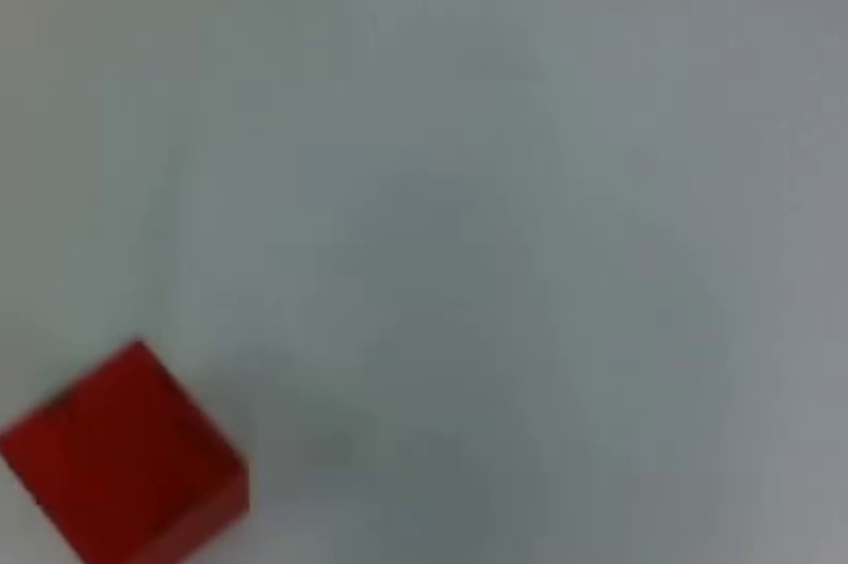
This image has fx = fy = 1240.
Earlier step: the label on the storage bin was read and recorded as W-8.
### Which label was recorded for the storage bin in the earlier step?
The label recorded for the storage bin was W-8.

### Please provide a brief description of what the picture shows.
The picture shows a red block in the lower left, resting on a plain, pale grey surface with soft shadows.

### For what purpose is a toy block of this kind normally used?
Stacking and building.

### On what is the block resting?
A plain, pale grey surface.

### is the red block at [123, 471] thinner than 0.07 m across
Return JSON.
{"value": true}

